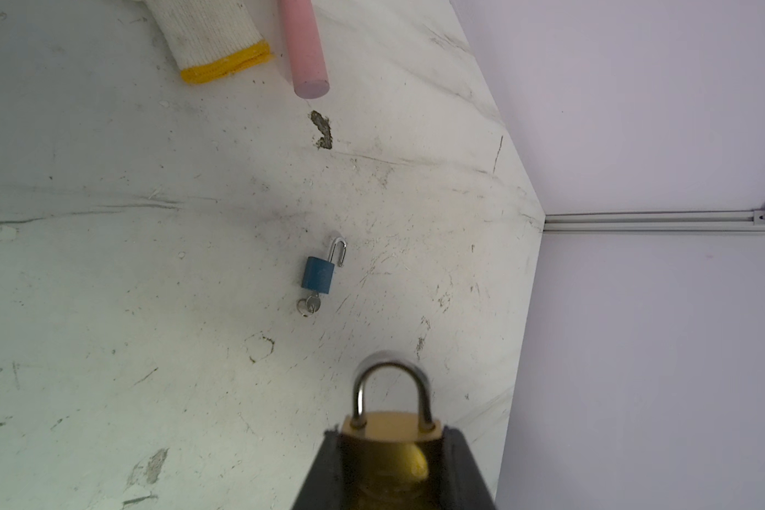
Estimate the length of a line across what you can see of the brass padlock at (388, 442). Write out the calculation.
True span: about 2.3 cm
Edges: (342, 442), (440, 443)
Span in pixels = sqrt((440 - 342)^2 + (443 - 442)^2) = 98 px
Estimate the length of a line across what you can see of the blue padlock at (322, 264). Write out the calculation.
True span: about 5.0 cm
Edges: (311, 289), (337, 236)
Span in pixels = sqrt((337 - 311)^2 + (289 - 236)^2) = 59 px
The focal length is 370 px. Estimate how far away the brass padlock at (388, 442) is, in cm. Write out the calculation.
Depth = focal length * true span / span in pixels = 370 * 2.3 / 98 = 8.7 cm
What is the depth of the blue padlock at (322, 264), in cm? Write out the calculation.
Depth = focal length * true span / span in pixels = 370 * 5.0 / 59 = 31.4 cm
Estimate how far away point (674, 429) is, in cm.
60.0
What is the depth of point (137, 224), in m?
0.21
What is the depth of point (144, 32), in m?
0.21
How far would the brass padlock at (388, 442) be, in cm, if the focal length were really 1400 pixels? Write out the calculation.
Depth = focal length * true span / span in pixels = 1400 * 2.3 / 98 = 32.9 cm
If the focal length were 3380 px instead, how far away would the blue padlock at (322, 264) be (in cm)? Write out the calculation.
Depth = focal length * true span / span in pixels = 3380 * 5.0 / 59 = 286.4 cm
